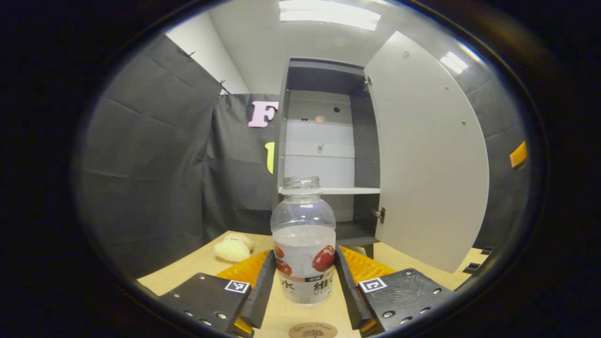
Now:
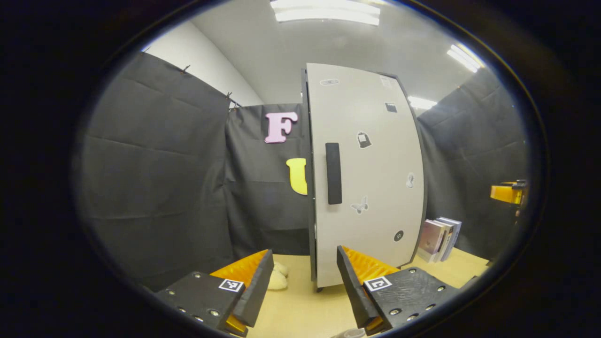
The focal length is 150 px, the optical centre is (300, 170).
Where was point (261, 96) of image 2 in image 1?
[250, 86]
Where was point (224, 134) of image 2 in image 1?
[211, 116]
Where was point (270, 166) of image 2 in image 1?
[249, 147]
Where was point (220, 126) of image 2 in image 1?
[209, 108]
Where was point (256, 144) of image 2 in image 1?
[239, 127]
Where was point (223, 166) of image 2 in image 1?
[205, 144]
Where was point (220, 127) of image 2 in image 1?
[209, 109]
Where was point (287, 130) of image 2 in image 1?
[270, 117]
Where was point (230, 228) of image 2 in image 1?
[204, 206]
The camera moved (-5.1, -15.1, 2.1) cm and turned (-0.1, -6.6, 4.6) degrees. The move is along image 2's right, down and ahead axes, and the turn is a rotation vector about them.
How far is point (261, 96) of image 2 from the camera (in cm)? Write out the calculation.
Match in image 1: (250, 86)
Lens distortion: too large to triangulate
Depth ≈ 302.2 cm
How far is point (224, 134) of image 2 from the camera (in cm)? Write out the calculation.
Match in image 1: (211, 116)
Lens distortion: too large to triangulate
Depth ≈ 115.6 cm
